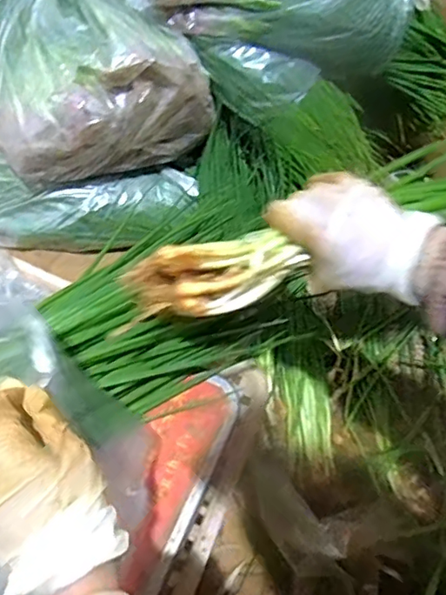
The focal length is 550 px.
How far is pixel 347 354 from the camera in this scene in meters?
0.878

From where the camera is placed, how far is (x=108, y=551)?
314 mm

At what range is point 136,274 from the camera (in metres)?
0.449

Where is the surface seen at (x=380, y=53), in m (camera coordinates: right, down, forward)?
(0.239, -0.371, 0.809)

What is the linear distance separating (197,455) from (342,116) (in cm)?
59.4

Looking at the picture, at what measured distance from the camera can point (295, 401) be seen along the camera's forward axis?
0.804 meters

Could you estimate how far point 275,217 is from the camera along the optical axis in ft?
1.404

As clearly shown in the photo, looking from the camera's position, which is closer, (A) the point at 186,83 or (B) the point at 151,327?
(B) the point at 151,327

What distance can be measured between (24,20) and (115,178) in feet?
0.839

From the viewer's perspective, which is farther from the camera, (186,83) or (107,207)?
(107,207)

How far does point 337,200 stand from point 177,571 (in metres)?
0.411

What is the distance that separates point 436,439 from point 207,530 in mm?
394

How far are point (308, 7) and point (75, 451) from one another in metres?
0.677

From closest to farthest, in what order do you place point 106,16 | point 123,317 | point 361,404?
1. point 123,317
2. point 106,16
3. point 361,404

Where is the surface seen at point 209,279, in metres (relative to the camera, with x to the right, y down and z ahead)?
(-0.011, -0.015, 0.436)

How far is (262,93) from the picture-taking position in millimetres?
815

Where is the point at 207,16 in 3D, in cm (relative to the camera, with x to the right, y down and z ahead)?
(-2.2, -39.9, 75.4)

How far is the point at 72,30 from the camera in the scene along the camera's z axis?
74.1cm

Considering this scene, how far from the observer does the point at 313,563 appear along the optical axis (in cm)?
68.2

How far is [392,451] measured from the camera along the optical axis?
798mm

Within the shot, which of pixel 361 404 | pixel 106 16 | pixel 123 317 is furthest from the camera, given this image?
pixel 361 404

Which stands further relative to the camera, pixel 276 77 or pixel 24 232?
pixel 24 232

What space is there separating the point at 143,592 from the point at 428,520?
0.434m
